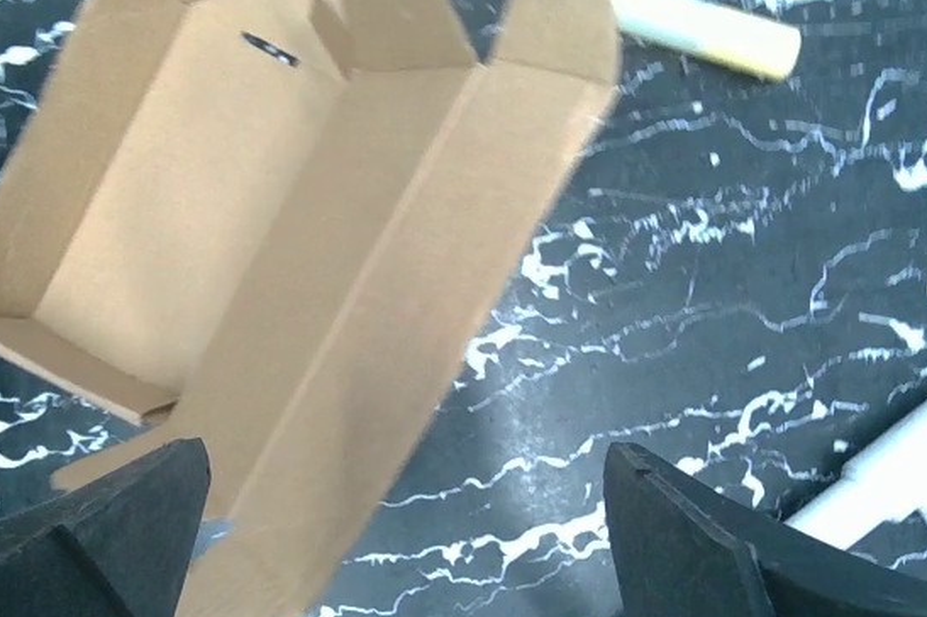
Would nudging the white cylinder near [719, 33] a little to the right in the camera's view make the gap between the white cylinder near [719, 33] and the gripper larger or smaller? larger
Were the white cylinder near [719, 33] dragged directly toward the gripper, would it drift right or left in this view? left
